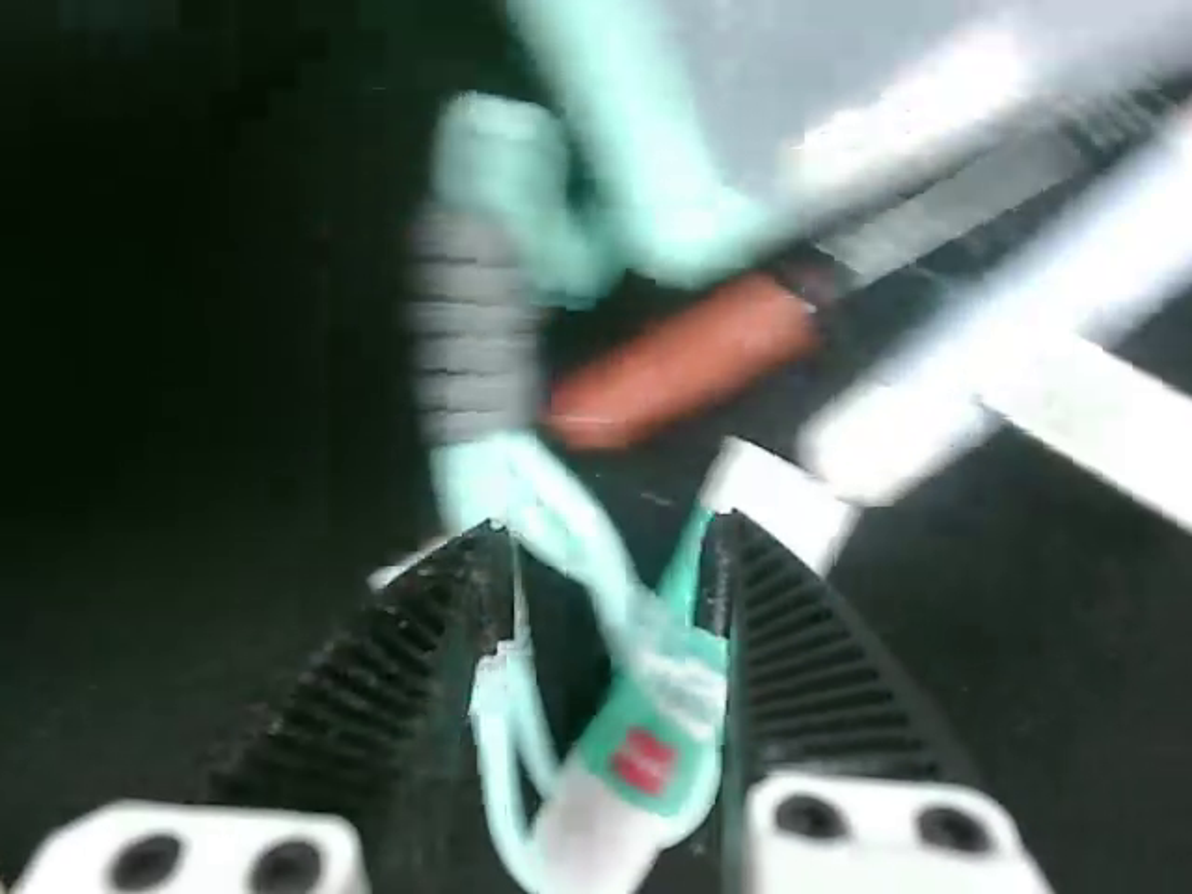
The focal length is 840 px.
open gripper how much for the dark red pen at 680,362? I need it in centimetres.
1.7 centimetres
How long is the dark red pen at 680,362 in reality? I need it in centimetres.
4.9 centimetres
i need the depth for the dark red pen at 680,362
I need it in centimetres.
14.3 centimetres
